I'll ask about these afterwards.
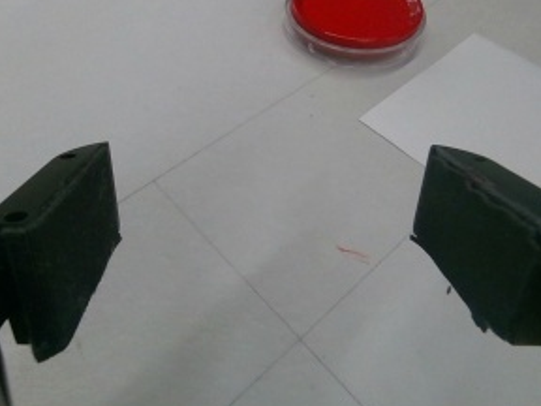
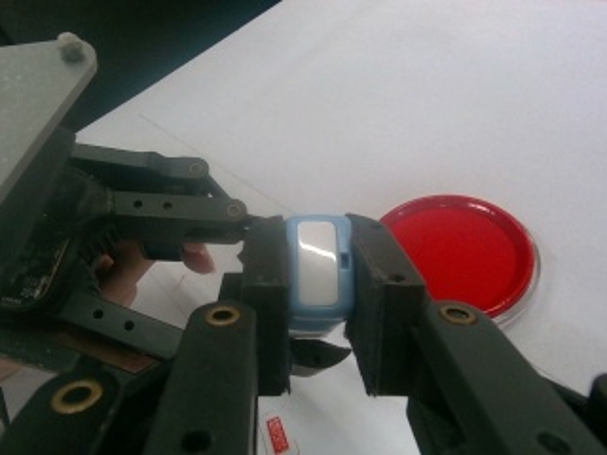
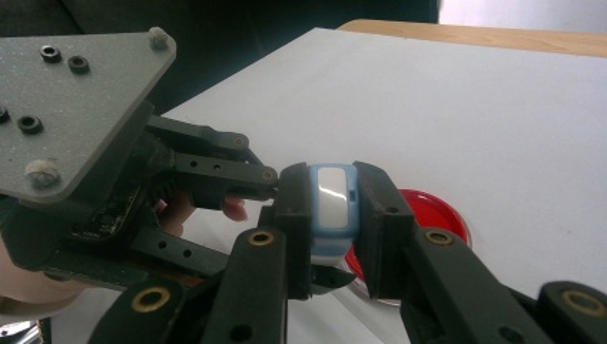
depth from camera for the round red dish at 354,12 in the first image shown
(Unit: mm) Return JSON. {"result_mm": 238}
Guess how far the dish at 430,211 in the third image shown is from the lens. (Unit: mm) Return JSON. {"result_mm": 202}
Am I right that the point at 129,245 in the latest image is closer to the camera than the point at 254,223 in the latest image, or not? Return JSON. {"result": true}
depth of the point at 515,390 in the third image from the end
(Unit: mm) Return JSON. {"result_mm": 143}
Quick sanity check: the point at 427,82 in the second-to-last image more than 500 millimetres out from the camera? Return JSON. {"result": false}
